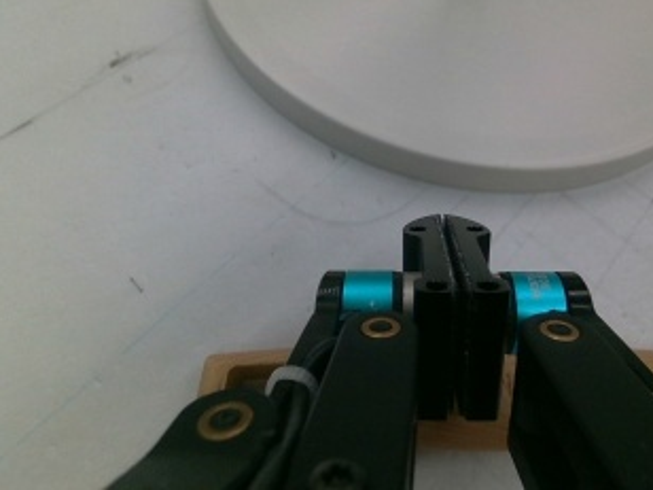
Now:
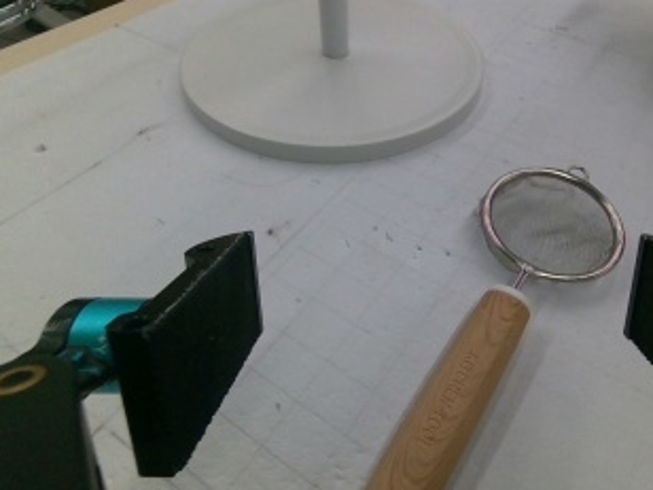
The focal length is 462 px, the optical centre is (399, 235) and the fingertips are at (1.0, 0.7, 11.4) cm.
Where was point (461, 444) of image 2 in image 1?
out of view
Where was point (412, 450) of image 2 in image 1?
out of view
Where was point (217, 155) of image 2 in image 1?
[254, 137]
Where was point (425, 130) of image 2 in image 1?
[633, 153]
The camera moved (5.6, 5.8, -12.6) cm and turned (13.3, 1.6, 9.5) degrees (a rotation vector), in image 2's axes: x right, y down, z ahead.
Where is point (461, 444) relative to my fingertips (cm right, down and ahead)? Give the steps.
Same point in image 1: out of view, so can't triangulate
Estimated depth ≈ 16.0 cm
Right of the camera = (x - centre x) * depth / focal length = (461 - 399) * 16.0 / 462 = 2.1 cm
Down from the camera = (y - centre y) * depth / focal length = (444 - 235) * 16.0 / 462 = 7.2 cm
From the fingertips = (right, down, depth) - fingertips = (2.1, 7.2, 16.0) - (1.0, 0.7, 11.4) = (1.1, 6.5, 4.6) cm
Would closing now pinch that exact spot? no
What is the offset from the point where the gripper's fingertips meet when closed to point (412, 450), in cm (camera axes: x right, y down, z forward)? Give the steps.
Same point in image 1: out of view, so can't triangulate
Estimated depth ≈ 15.5 cm
Right of the camera = (x - centre x) * depth / focal length = (412 - 399) * 15.5 / 462 = 0.4 cm
Down from the camera = (y - centre y) * depth / focal length = (450 - 235) * 15.5 / 462 = 7.2 cm
From the fingertips = (right, down, depth) - fingertips = (0.4, 7.2, 15.5) - (1.0, 0.7, 11.4) = (-0.6, 6.5, 4.1) cm
Would closing now pinch that exact spot? no
